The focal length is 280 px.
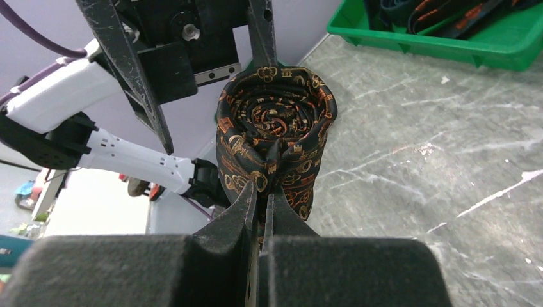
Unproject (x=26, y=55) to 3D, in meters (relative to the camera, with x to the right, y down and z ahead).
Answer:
(-0.553, -0.215, 0.609)

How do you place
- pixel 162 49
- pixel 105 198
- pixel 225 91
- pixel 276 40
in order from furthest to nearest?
pixel 105 198 > pixel 276 40 > pixel 162 49 > pixel 225 91

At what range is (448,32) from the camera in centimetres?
42.5

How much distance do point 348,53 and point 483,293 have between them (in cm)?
48.1

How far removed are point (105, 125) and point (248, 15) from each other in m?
0.74

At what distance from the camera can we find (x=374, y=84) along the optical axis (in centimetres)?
51.5

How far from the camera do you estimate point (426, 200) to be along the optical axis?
14.69 inches

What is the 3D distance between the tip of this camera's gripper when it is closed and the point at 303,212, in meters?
0.03

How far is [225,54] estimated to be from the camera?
0.26 meters

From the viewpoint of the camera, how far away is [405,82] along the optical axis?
1.538 feet

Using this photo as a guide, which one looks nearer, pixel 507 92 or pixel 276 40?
pixel 507 92

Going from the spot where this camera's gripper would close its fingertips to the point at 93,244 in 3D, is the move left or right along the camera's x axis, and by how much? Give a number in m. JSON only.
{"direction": "left", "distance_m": 0.016}

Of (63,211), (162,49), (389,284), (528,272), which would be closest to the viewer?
(389,284)

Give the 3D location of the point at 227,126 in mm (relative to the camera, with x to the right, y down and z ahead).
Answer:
(-24, -12, 136)

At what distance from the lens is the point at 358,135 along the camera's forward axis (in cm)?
49.8

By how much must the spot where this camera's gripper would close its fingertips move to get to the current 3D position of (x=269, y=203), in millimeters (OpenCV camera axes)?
(3, 2, -40)

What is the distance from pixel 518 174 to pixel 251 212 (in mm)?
355

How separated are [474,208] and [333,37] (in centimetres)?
48.5

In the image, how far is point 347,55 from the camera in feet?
1.97

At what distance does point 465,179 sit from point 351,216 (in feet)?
0.55

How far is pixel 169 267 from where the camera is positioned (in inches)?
1.22

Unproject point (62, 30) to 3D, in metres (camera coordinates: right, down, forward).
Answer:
(-0.458, -0.261, 0.588)

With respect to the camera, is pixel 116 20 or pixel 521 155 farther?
pixel 521 155

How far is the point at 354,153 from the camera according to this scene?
1.602 ft

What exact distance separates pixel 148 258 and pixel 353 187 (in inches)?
18.06

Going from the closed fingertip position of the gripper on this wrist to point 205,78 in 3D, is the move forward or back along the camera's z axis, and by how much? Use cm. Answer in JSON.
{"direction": "forward", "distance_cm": 11.6}
